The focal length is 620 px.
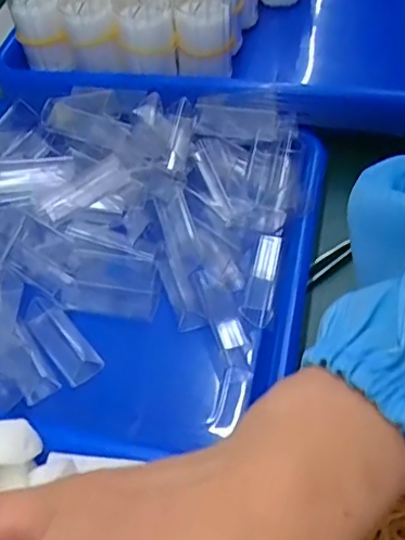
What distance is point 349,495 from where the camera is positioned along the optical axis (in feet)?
0.651

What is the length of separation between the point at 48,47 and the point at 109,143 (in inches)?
4.46

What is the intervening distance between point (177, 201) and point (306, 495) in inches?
8.25

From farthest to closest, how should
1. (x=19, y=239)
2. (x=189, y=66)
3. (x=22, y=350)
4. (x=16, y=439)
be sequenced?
(x=189, y=66), (x=19, y=239), (x=22, y=350), (x=16, y=439)

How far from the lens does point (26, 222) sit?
364 mm

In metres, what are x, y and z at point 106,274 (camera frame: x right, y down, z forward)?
(-0.056, 0.003, 0.360)

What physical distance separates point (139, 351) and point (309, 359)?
133mm

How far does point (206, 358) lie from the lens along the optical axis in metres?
0.339

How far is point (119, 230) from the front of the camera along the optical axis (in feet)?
1.229

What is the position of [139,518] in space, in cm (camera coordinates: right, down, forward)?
(-1.9, 7.5, 19.4)

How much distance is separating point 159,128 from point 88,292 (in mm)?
123

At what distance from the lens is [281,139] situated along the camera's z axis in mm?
409

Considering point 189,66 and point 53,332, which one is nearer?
point 53,332

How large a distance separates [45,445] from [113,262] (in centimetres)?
11.6

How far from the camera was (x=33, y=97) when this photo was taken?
44.8 centimetres

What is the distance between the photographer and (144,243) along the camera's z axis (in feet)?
1.208

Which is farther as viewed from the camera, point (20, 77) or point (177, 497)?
point (20, 77)

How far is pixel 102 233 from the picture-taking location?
37.0 cm

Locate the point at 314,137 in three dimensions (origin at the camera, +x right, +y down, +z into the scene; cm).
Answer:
(7.6, -9.1, 41.6)

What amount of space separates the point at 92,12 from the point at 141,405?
27.7cm

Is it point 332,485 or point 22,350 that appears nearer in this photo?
point 332,485

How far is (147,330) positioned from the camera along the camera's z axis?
347 mm

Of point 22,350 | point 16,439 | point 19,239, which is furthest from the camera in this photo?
point 19,239
